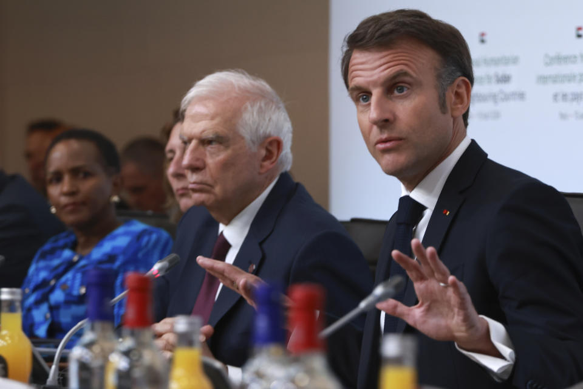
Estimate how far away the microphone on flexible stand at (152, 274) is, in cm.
377.7
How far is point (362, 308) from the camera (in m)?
3.494
